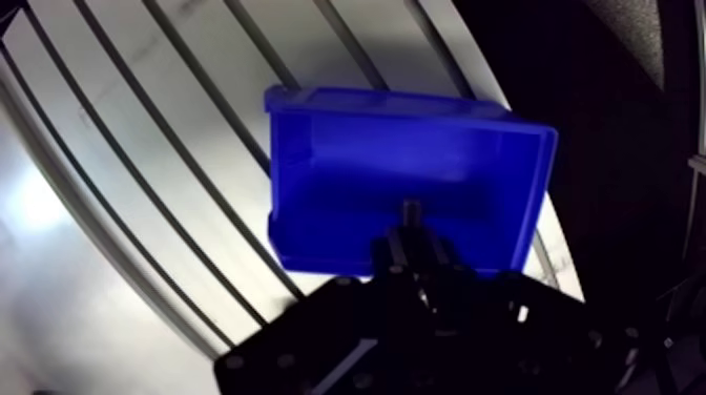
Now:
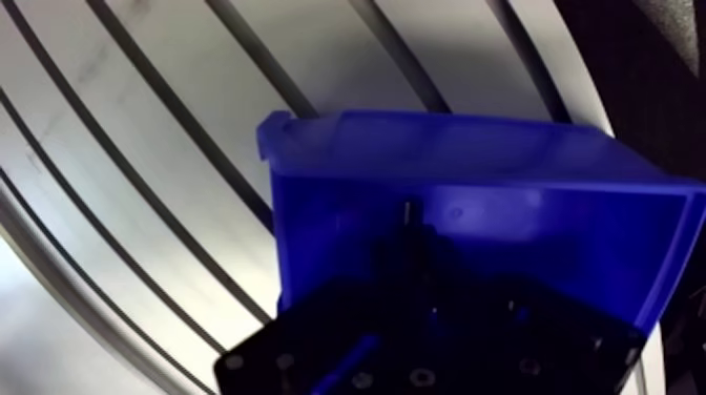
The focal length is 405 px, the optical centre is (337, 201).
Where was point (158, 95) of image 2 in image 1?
[193, 72]
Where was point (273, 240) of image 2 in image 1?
[266, 178]
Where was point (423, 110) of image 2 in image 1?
[371, 88]
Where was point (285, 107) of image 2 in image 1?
[280, 83]
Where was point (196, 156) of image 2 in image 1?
[217, 116]
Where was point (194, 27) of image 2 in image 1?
[223, 28]
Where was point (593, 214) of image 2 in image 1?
[497, 165]
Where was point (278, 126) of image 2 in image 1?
[277, 92]
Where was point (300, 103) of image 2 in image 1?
[290, 81]
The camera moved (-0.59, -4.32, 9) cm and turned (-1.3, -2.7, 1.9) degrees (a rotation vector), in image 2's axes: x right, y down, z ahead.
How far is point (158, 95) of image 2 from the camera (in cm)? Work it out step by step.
In image 1: (193, 72)
Lens distortion: too large to triangulate
Estimated depth ≈ 18.3 cm
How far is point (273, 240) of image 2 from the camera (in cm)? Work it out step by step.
In image 1: (266, 178)
Lens distortion: small
With the camera's turn undone = (266, 178) rotated by (1.3, 2.7, -1.9) degrees = (285, 171)
Shift in y = 171 - 240 = -69 px
Pixels from centre = 171 - 201 = -30 px
Depth = (focal length × move down - pixels from centre × move ahead) / shift = (405 × (-4.32) - (-30) × 9) / (-69) = (-1749.6 - (-270)) / (-69) = -1479.6 / (-69) = 21.4 cm
